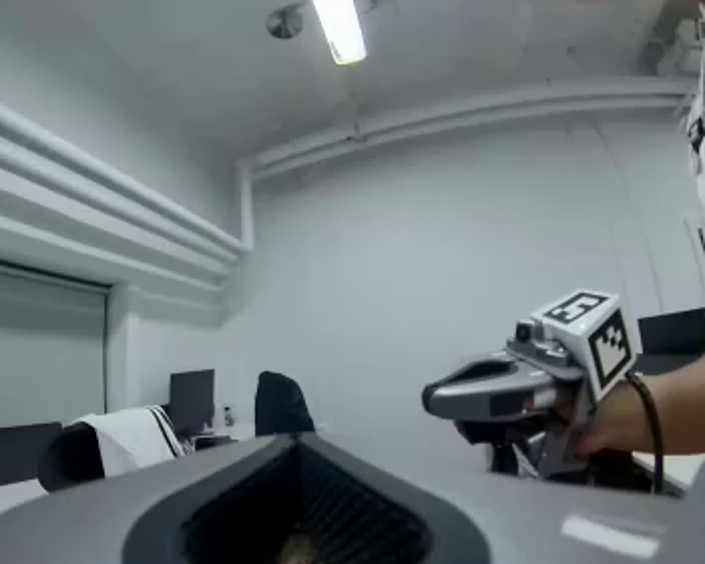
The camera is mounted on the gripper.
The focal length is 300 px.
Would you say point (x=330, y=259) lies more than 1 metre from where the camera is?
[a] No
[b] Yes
[b] Yes
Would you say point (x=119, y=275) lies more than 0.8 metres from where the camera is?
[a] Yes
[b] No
[a] Yes
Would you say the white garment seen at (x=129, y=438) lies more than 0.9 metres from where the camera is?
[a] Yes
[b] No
[b] No
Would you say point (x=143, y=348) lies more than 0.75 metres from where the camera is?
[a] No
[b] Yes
[b] Yes
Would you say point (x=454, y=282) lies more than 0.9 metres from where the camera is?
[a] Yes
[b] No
[a] Yes
